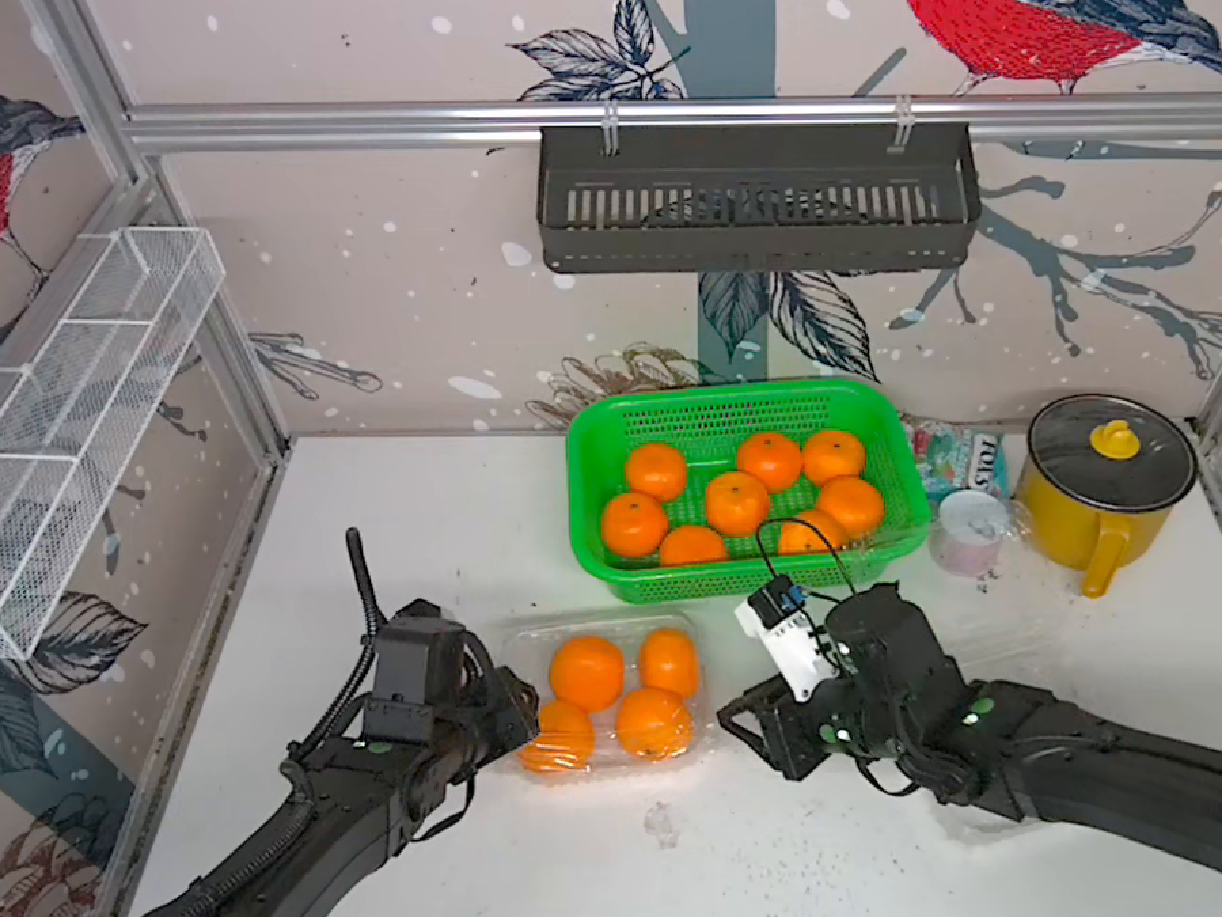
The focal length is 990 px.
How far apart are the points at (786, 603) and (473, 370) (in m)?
0.612
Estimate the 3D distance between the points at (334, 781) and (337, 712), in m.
0.087
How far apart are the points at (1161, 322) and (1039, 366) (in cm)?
14.2
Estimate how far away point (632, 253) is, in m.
0.930
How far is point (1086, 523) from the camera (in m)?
1.007
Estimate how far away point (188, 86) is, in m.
0.933
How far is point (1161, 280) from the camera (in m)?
1.107
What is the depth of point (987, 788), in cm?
62.9
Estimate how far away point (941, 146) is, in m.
0.939
